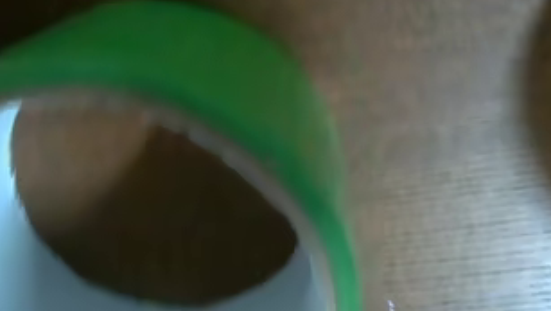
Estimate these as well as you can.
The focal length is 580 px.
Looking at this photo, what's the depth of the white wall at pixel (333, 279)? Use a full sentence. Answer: I can't see the white wall here.
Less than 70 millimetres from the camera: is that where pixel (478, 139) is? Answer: No.
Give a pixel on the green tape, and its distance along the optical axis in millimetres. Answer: (194, 49), 100 millimetres
